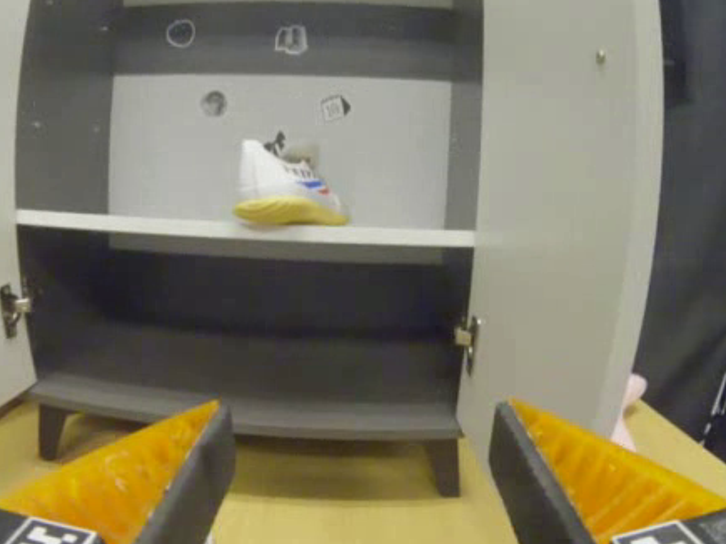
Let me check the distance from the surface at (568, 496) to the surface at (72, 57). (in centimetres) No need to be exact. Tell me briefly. Taking depth into account, the surface at (568, 496) and the surface at (72, 57) are 68 centimetres apart.
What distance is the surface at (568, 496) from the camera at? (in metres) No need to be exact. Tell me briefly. Along the camera's viewing axis, the surface at (568, 496) is 0.10 metres out.
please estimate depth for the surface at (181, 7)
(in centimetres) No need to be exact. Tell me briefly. The depth of the surface at (181, 7) is 65 centimetres.
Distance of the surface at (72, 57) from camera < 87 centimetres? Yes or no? yes
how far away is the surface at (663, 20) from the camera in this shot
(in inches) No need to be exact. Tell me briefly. The camera sees the surface at (663, 20) at a depth of 35 inches.
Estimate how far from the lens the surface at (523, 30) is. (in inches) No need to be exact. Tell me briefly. From the viewpoint of this photo, the surface at (523, 30) is 13 inches away.
